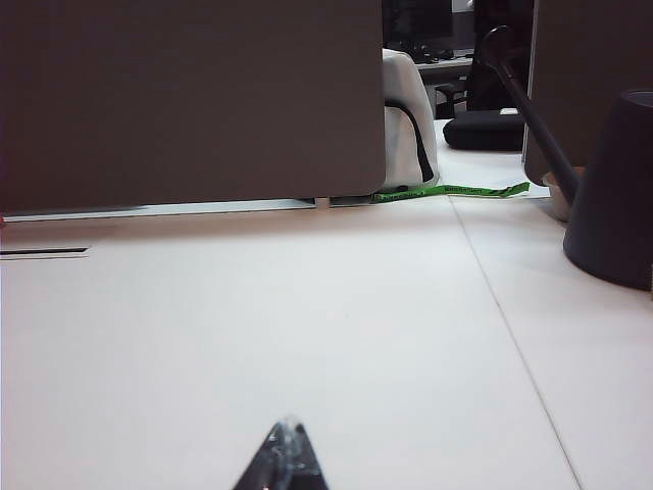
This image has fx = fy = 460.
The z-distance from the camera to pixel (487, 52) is 615 mm.
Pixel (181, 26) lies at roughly 626 mm from the camera.
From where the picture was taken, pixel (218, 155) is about 701 mm away.
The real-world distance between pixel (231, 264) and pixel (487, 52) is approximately 433 mm.
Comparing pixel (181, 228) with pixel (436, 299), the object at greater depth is pixel (181, 228).
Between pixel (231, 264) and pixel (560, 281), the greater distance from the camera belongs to pixel (231, 264).
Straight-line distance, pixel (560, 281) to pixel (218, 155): 493 mm.
